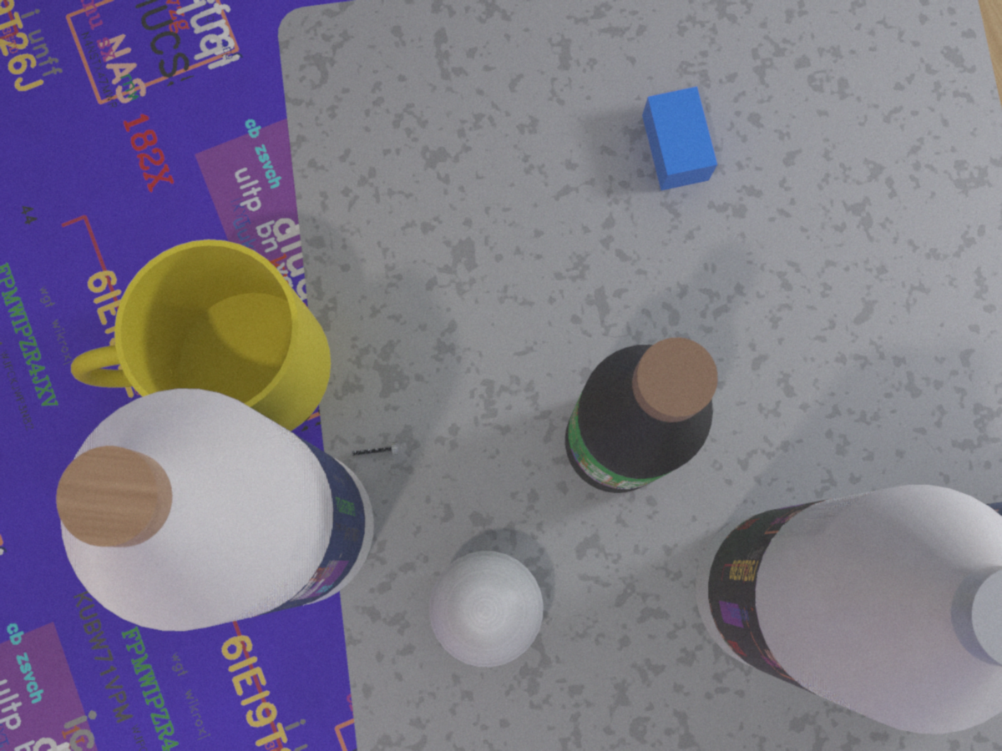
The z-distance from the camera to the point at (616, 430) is 19 inches.
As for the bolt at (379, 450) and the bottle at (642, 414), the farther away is the bolt.
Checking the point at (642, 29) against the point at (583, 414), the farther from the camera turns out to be the point at (642, 29).
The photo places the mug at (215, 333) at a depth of 26 inches.
